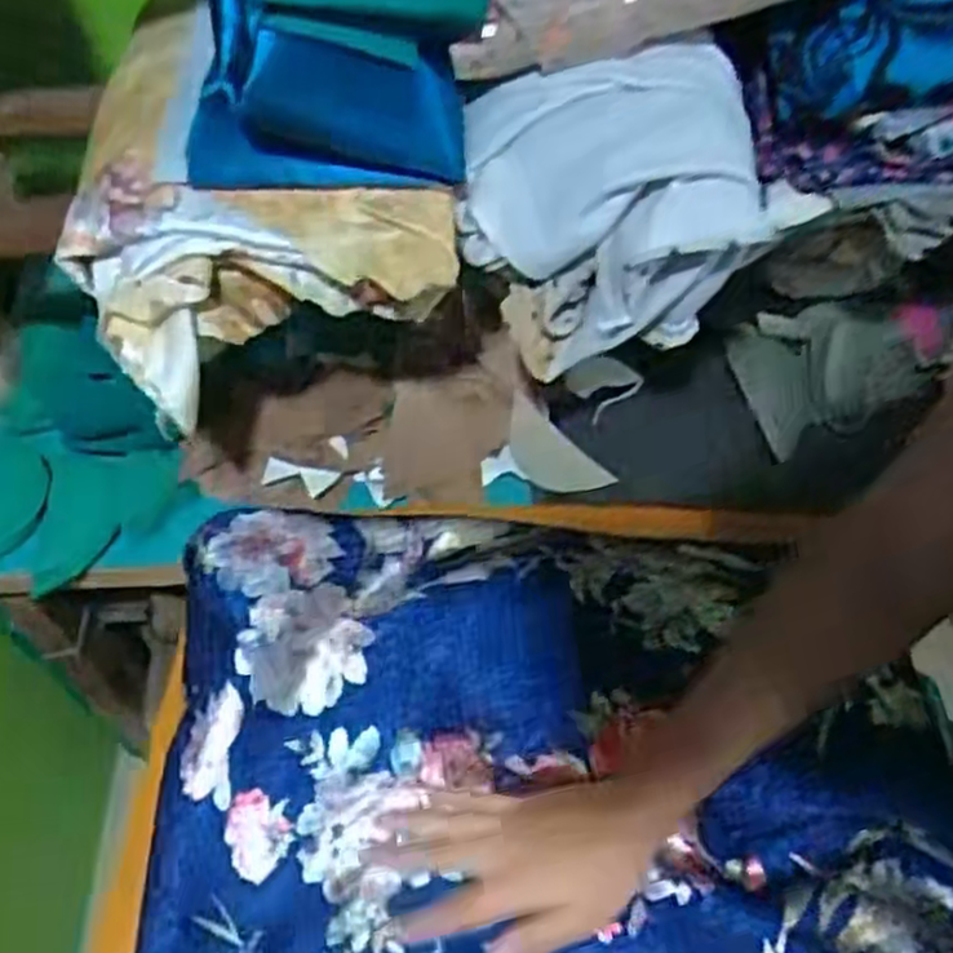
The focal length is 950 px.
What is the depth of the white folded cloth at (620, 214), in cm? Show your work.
Opposite edges: (461, 254), (742, 91)
True span: about 21.2 cm
Span in the image = sqrt((742 - 461)^2 + (254 - 91)^2) = 325 px
Distance from the camera = focal length * true span / span in the image = 950 * 21.2 / 325 = 62.0 cm
